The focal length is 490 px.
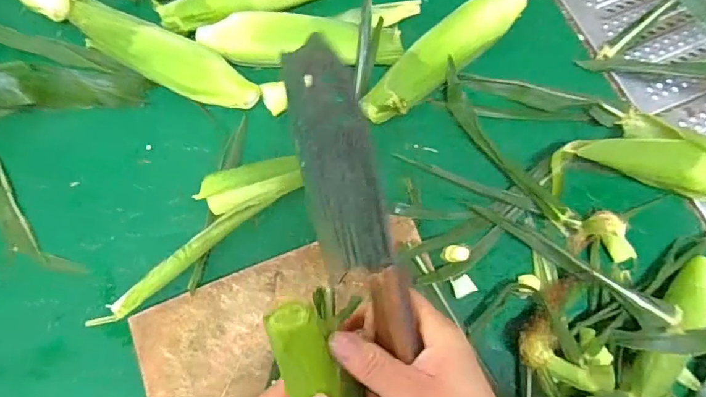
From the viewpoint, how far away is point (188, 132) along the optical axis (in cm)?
54.4

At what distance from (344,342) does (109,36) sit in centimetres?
45.1

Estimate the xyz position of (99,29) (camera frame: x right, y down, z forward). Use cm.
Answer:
(-28.3, -18.8, 54.9)

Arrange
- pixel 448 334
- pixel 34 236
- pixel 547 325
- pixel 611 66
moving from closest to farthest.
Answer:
pixel 448 334 < pixel 547 325 < pixel 34 236 < pixel 611 66

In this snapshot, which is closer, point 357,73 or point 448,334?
point 448,334

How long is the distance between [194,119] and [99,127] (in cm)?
10.2

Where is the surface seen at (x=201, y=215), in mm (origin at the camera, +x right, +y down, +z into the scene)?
(-163, 18, 530)

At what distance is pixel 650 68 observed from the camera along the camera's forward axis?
575 mm

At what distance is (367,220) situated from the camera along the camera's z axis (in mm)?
314

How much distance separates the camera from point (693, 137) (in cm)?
49.4

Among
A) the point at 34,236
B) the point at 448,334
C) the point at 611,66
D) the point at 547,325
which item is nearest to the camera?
the point at 448,334

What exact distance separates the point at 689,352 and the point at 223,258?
0.46 metres

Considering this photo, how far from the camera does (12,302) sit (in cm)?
48.6

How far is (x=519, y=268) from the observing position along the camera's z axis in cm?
50.8

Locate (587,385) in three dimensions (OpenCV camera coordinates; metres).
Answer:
(0.203, 0.162, 0.423)

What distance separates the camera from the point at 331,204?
34.8 centimetres

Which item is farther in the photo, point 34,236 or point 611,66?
point 611,66

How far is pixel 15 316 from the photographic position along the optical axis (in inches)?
19.05

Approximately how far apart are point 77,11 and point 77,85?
0.312 feet

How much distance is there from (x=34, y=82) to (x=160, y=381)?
1.072 ft

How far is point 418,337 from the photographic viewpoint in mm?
303

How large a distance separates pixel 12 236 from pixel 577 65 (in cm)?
65.6

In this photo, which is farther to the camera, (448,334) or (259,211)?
(259,211)
